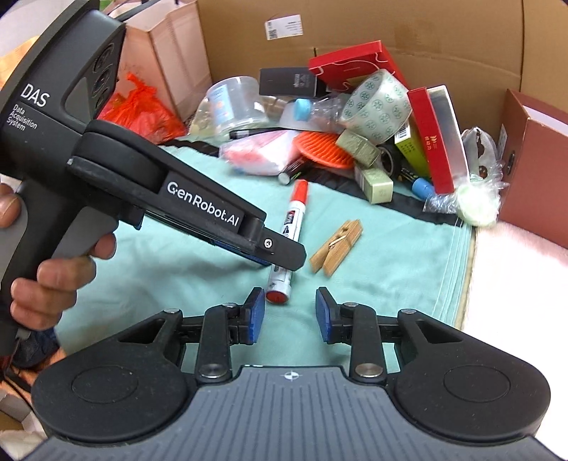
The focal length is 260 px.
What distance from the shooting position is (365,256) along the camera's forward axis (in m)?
0.196

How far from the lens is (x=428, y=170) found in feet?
0.853

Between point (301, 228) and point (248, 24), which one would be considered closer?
point (301, 228)

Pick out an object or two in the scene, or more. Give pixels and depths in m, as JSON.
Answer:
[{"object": "wooden clothespin", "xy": [336, 246], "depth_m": 0.194}]

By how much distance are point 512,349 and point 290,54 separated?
0.492 metres

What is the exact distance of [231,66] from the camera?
47.0 centimetres

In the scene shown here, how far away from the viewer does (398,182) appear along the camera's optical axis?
0.888ft

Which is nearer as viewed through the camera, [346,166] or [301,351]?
[301,351]

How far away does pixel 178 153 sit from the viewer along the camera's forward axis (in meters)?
0.400

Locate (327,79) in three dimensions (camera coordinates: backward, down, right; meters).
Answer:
(-0.311, -0.205, 0.046)

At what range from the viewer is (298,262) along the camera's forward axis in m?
0.148

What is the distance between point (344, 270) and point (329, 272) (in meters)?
0.012

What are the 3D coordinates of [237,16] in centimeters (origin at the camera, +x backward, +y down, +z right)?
(-38.5, -42.1, -10.4)

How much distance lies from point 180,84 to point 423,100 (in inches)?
17.18

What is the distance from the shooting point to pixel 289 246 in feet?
0.456

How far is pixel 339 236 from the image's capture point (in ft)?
0.667

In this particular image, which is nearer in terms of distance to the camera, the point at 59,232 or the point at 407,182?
the point at 59,232

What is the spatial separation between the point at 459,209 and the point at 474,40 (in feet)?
0.823
